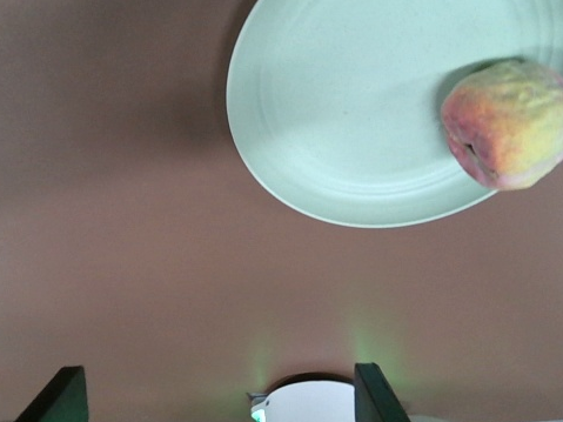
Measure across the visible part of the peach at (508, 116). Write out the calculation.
Real size ≈ 7.5 cm
Opposite edges: (475, 72), (549, 172)
Size in the image = sqrt((549 - 475)^2 + (172 - 72)^2) = 124 px
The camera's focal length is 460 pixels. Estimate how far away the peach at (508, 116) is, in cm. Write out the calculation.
Distance = focal length * real size / size in the image = 460 * 7.5 / 124 = 27.8 cm
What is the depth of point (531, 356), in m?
0.546
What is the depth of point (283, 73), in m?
0.296
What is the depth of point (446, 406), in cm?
64.6
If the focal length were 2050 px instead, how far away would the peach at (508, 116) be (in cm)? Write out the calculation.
Distance = focal length * real size / size in the image = 2050 * 7.5 / 124 = 124.0 cm
